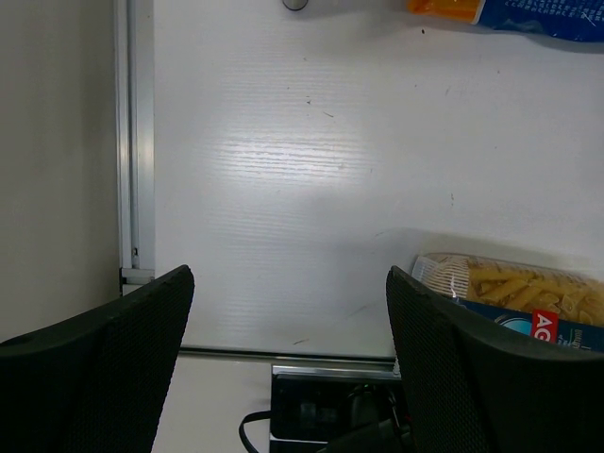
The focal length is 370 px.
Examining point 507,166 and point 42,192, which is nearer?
point 507,166

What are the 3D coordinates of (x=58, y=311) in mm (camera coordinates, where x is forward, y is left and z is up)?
(404, 267, -90)

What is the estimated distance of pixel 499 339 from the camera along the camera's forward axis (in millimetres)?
75

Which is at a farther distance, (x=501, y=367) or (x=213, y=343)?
(x=213, y=343)

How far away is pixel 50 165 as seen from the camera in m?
0.382

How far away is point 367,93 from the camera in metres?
0.358

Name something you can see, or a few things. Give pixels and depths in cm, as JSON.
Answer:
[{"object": "black arm mount", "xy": [330, 415], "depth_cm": 39.0}]

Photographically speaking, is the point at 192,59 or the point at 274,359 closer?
the point at 192,59

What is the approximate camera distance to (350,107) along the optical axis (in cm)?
36.0

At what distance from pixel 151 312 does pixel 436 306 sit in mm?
83

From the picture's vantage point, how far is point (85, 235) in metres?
0.396

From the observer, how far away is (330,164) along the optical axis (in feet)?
1.205

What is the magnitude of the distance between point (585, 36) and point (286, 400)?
445mm

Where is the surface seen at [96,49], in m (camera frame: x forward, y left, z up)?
(0.368, 0.206, 0.181)

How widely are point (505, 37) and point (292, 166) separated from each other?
23.6 centimetres

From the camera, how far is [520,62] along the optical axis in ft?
1.143

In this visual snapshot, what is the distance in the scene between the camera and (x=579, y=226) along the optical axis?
36.4cm

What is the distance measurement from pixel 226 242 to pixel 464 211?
0.241 m
